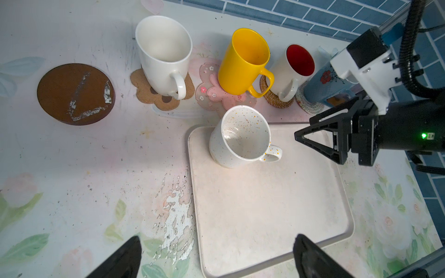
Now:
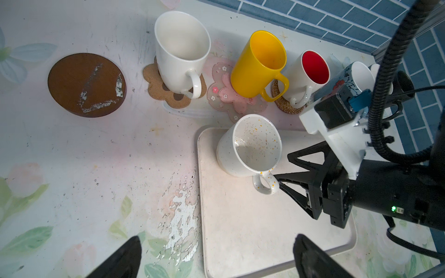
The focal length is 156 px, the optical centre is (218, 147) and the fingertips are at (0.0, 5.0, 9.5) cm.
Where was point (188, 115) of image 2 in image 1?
[178, 116]
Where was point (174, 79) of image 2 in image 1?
[160, 82]
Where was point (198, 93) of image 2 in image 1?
[183, 93]
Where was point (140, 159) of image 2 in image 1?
[132, 162]
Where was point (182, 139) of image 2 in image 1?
[172, 140]
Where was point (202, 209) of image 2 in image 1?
[196, 208]
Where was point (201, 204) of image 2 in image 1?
[195, 202]
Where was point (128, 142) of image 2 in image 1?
[119, 147]
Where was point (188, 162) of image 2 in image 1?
[179, 162]
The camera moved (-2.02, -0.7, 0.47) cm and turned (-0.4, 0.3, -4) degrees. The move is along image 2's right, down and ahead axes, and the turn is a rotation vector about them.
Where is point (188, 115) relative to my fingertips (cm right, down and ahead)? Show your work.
In image 1: (178, 116)
Lens distortion: small
Corrected for the turn = (178, 116) rotated by (0.4, -0.3, 4) degrees = (179, 112)
Disparity in x = 179 - 188 = -9 px, too small to triangulate
Depth ≈ 31.8 cm
Right of the camera ≈ -6.0 cm
Down from the camera ≈ -6.1 cm
From the fingertips = (right, down, depth) - fingertips = (-6.0, -6.1, 31.8) - (0.0, 5.0, 9.5) = (-6.0, -11.1, 22.3) cm
Between the fingers? no
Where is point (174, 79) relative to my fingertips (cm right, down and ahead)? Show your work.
In image 1: (160, 82)
Lens distortion: small, but non-square pixels can throw off triangulation
Depth ≈ 26.4 cm
Right of the camera ≈ -7.4 cm
Down from the camera ≈ -10.7 cm
From the fingertips = (right, down, depth) - fingertips = (-7.4, -10.7, 26.4) - (0.0, 5.0, 9.5) = (-7.4, -15.7, 16.9) cm
Between the fingers? no
